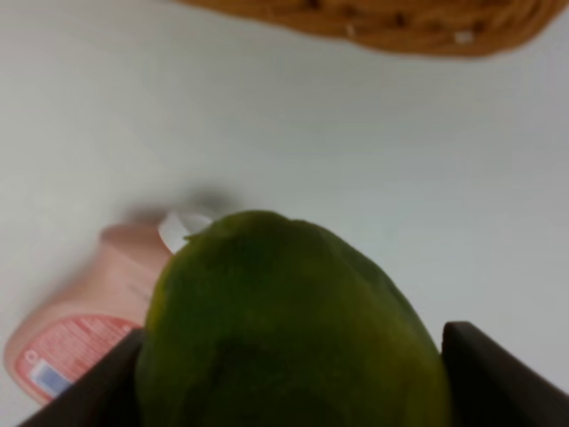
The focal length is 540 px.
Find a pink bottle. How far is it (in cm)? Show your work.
Position in the image: (84, 311)
Edge pixels: (24, 389), (180, 212)
Span in the image = √((180 − 24)² + (389 − 212)²) = 236 px
Actual span ≈ 10.9 cm
Distance = focal length × actual span ÷ span in the image = 540 × 10.9 ÷ 236 = 24.9 cm
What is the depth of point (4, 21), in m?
0.23
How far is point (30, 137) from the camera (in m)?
0.25
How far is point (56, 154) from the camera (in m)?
0.25
